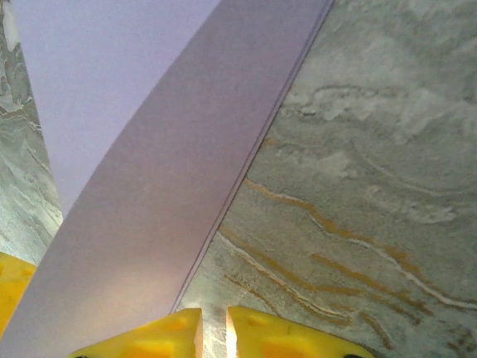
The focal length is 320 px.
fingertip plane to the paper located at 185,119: 0.008 meters
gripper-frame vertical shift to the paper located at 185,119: 0.056 meters up
